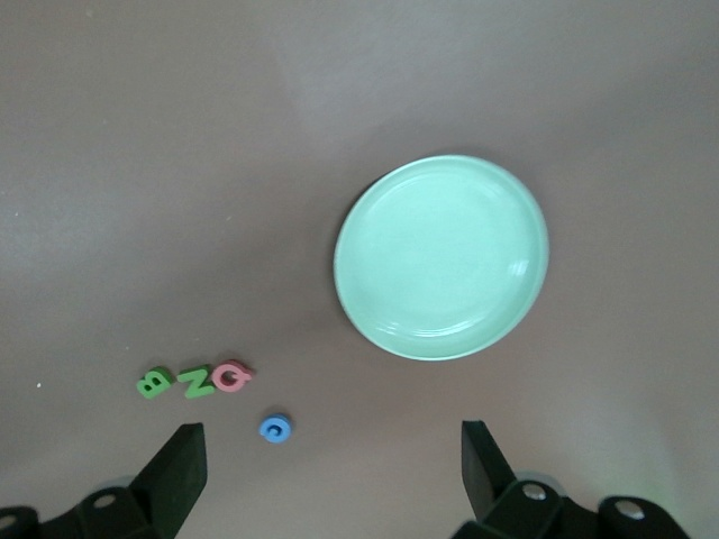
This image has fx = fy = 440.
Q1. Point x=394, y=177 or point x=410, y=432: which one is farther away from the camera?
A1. Point x=410, y=432.

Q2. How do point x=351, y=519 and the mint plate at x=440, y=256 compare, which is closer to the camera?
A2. The mint plate at x=440, y=256.

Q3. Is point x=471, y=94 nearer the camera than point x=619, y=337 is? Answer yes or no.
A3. Yes.

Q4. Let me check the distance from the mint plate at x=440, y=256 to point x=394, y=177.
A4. 0.092 m.

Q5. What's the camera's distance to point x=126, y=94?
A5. 0.361 m.

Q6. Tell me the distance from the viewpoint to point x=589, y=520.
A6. 0.100 m.

